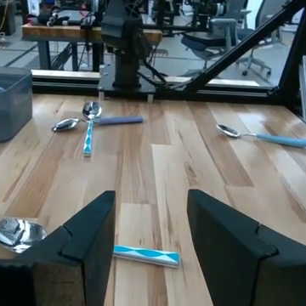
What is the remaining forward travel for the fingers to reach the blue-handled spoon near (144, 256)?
4.3 in.
